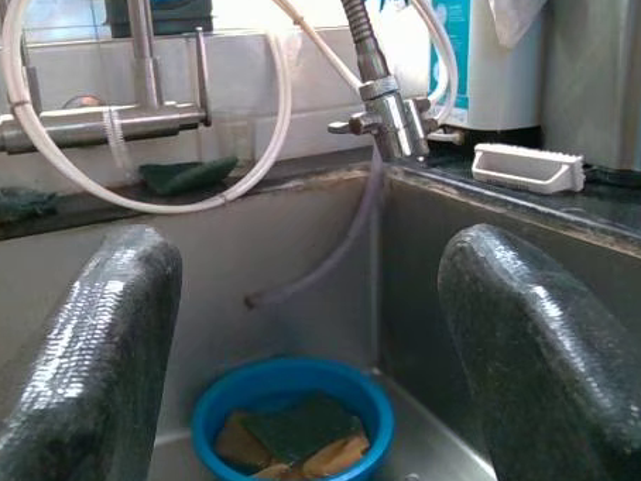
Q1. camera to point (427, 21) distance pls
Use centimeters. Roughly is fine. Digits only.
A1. 41

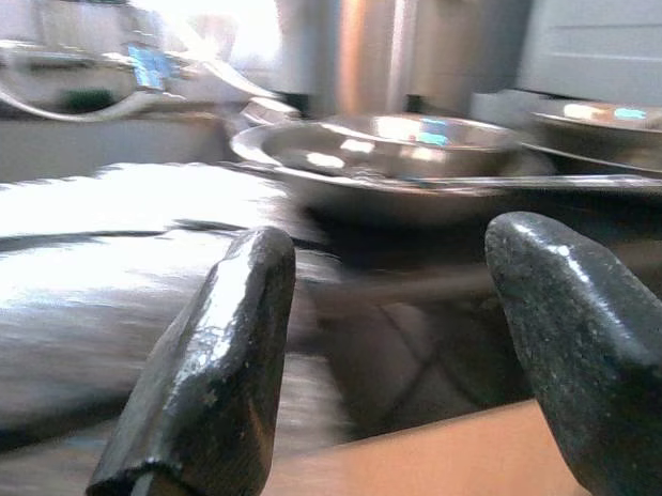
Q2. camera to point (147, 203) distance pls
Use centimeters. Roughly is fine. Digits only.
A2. 17

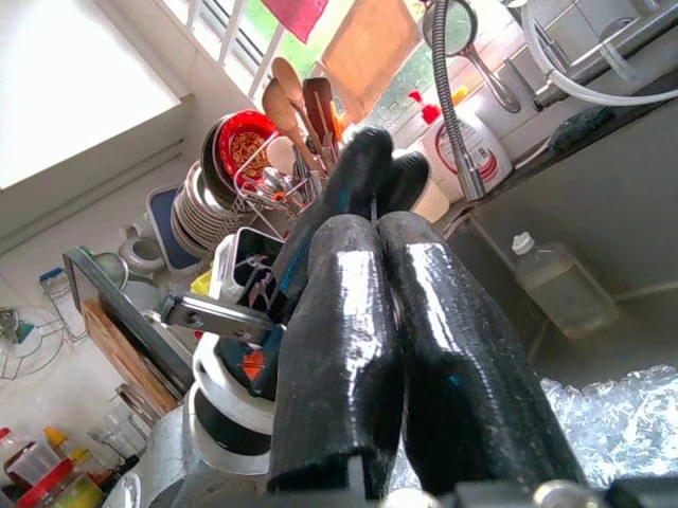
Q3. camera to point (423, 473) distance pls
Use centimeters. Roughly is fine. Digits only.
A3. 6

